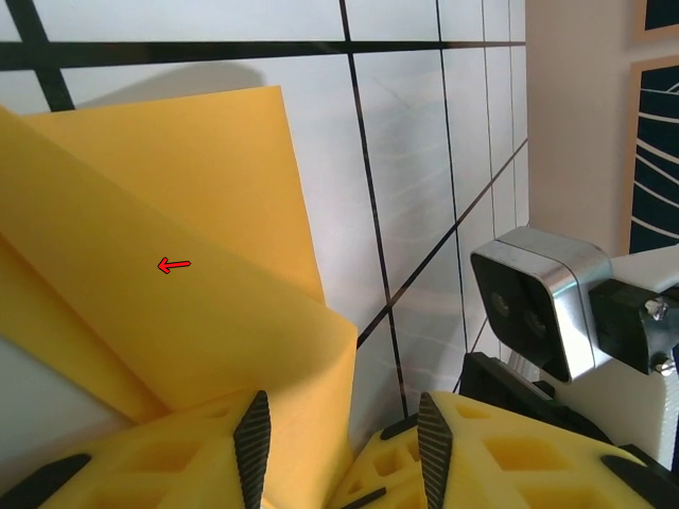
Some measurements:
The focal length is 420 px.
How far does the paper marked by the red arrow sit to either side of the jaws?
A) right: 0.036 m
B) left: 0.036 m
B)
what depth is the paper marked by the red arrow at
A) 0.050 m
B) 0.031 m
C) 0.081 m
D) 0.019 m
C)
